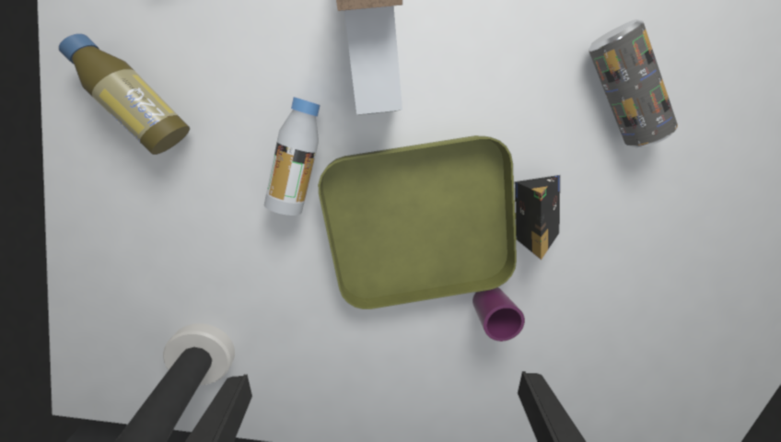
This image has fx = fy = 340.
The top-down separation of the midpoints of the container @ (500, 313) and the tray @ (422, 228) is 16 cm.
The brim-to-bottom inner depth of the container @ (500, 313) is 6 cm.
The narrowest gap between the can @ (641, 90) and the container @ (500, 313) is 24 cm.
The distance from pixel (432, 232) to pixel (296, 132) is 21 cm.
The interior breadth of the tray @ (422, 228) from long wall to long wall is 20 cm.
